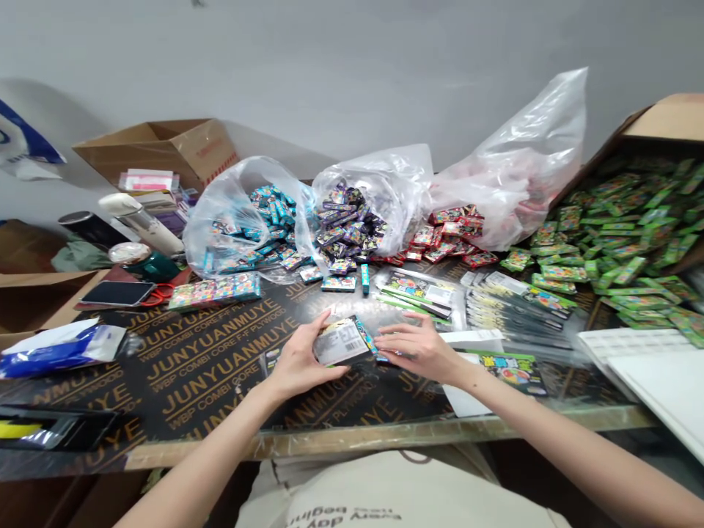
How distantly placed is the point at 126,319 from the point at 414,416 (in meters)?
0.68

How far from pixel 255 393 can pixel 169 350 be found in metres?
0.31

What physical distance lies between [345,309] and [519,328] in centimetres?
36.5

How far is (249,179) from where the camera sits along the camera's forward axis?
803 millimetres

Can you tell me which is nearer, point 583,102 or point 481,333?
point 481,333

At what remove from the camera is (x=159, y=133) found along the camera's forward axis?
0.90 meters

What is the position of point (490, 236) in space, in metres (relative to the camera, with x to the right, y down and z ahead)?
(0.347, -0.092, 0.578)

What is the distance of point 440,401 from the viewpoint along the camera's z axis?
394mm

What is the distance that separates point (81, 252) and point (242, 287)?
1.29 metres

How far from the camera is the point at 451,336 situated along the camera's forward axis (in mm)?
453

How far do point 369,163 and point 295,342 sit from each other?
56.9 centimetres

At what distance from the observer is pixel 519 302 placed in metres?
0.53

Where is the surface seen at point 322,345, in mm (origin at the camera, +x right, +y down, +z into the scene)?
(-47, 169, 363)

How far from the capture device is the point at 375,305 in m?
0.54

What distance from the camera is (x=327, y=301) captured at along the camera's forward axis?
551 millimetres

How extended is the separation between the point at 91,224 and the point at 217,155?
19.64 inches

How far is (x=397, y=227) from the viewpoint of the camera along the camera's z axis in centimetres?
56.1

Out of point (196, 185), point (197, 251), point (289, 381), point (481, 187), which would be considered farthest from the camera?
point (196, 185)

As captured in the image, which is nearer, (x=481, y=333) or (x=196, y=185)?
(x=481, y=333)

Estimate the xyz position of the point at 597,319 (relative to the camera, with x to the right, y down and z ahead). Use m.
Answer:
(0.547, 0.163, 0.520)

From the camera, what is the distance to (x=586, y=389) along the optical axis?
41.0 cm

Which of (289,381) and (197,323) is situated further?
(197,323)

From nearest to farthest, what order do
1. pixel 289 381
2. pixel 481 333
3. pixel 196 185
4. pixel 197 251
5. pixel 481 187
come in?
1. pixel 289 381
2. pixel 481 333
3. pixel 481 187
4. pixel 197 251
5. pixel 196 185
